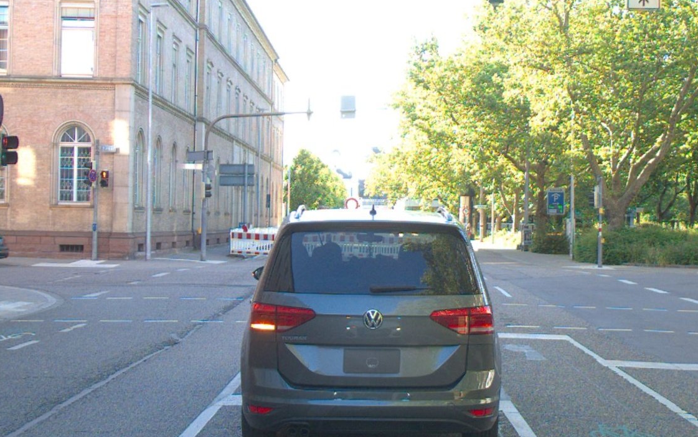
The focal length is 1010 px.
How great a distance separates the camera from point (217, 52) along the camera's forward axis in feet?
171

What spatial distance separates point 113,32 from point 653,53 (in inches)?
765

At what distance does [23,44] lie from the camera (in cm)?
3553

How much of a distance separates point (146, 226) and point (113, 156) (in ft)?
11.8

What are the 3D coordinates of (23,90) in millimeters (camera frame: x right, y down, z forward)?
(-11375, -4261, 35538)

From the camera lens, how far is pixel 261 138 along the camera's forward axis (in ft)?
238

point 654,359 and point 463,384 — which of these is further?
point 654,359

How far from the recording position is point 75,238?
35.4 m

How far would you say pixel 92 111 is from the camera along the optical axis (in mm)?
35480

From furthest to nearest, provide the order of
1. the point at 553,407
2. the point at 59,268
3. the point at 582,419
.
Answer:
the point at 59,268
the point at 553,407
the point at 582,419

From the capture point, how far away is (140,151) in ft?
124

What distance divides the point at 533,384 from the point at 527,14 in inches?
1231

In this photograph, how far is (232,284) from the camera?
23.6 meters

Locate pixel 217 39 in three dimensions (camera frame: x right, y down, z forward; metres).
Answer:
(-6.77, -8.80, 52.08)

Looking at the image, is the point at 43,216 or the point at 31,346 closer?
the point at 31,346

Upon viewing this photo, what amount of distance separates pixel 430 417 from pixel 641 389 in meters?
4.40

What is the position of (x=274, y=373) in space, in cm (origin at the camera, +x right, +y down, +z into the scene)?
(-46, 91, 623)

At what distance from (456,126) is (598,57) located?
22106 millimetres

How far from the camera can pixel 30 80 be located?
35.4m

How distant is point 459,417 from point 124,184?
101 feet

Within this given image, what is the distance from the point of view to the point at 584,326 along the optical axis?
1528 cm

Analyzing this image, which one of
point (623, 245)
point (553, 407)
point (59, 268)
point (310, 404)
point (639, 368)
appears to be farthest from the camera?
point (623, 245)

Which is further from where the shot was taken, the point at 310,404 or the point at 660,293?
the point at 660,293
